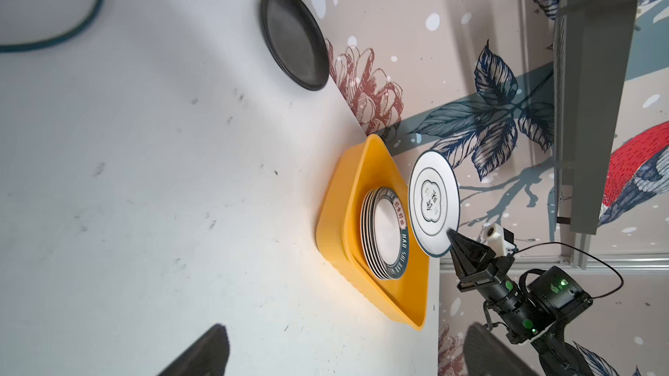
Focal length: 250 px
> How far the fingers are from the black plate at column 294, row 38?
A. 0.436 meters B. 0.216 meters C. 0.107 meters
A
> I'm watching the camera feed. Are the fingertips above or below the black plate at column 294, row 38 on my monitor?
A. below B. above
A
